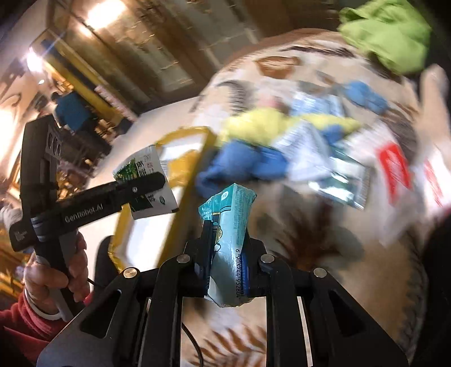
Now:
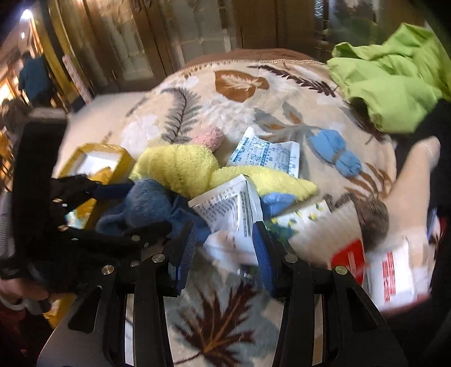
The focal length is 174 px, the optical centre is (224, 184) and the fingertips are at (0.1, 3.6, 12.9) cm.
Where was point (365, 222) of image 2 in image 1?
[399, 135]
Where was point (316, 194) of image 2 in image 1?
[359, 126]
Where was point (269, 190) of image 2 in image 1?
[326, 128]
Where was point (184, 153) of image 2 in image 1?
[261, 113]
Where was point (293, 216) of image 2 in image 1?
[346, 143]
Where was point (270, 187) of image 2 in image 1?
[326, 126]
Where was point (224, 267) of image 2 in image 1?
[304, 188]
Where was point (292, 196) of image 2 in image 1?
[342, 130]
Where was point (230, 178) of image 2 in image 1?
[297, 124]
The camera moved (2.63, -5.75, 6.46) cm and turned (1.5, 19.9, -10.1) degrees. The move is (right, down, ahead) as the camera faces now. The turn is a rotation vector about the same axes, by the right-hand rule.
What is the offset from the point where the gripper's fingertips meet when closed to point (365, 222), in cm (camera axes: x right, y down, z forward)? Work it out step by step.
In image 1: (399, 135)
Lens distortion: too large to triangulate
Depth by eye ≈ 11.8 cm
Right of the camera ≈ 13.1 cm
Down from the camera ≈ 3.5 cm
From the fingertips = (right, down, depth) - fingertips = (13.1, 3.5, 11.8) - (0.1, 3.6, 12.9) = (13.0, -0.1, -1.1) cm
Between the fingers? no
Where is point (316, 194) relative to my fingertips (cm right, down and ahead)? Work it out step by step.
In image 1: (359, 126)
Lens distortion: too large to triangulate
Depth by eye ≈ 18.9 cm
Right of the camera ≈ 11.2 cm
Down from the camera ≈ 1.1 cm
From the fingertips = (right, down, depth) - fingertips = (11.2, 1.1, 18.9) - (0.1, 3.6, 12.9) = (11.1, -2.5, 6.0) cm
Between the fingers? no
